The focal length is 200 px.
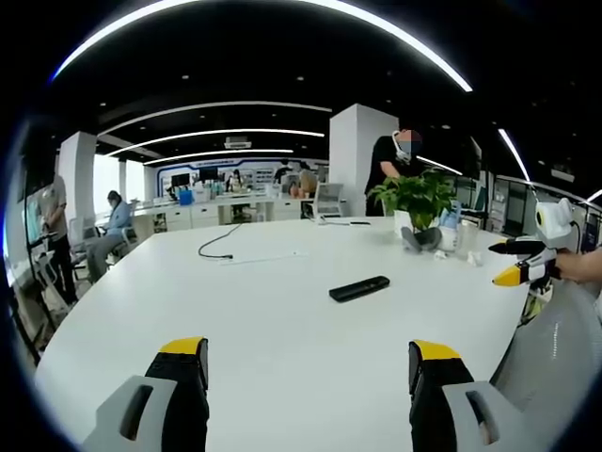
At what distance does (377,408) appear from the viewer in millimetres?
157

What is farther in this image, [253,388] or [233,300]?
[233,300]

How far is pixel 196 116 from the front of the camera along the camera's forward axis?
276.4cm

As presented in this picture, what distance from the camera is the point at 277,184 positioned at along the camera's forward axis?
10.704 ft

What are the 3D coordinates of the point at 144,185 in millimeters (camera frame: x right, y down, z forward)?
(-4149, -1404, 3483)

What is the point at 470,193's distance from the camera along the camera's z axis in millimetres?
4194

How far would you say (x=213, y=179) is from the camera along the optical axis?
4.102 metres

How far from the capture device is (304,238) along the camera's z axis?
80.0cm

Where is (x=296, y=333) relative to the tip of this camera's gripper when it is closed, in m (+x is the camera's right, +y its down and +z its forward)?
(-0.021, 0.093, 0.166)

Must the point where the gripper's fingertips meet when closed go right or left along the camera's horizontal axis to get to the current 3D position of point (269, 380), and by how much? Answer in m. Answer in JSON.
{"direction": "left", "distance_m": 0.050}

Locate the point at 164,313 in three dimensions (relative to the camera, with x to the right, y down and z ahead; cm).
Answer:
(-28.9, 13.7, 29.3)

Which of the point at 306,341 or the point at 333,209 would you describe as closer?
the point at 306,341

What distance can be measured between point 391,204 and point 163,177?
5.520 m

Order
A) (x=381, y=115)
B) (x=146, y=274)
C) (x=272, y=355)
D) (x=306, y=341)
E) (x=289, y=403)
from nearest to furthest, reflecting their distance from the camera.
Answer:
1. (x=289, y=403)
2. (x=272, y=355)
3. (x=306, y=341)
4. (x=146, y=274)
5. (x=381, y=115)

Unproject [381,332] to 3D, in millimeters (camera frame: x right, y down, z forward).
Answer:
(112, 146, 285)

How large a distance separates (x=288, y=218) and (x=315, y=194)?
0.513m

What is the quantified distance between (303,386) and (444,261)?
60.3cm

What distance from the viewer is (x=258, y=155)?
4.746 m

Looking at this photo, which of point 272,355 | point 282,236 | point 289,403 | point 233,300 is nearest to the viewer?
point 289,403

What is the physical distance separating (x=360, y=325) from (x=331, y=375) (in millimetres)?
116

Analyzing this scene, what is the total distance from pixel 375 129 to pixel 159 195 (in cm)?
502.5

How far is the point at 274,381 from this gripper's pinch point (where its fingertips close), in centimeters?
14.7

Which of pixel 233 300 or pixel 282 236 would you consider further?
pixel 282 236

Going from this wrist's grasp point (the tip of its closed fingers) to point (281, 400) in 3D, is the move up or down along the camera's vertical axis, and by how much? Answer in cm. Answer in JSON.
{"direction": "down", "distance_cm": 12.8}

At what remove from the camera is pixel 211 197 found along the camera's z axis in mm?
3005

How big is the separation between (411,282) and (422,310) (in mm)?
119

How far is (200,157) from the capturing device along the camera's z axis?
4.404 meters
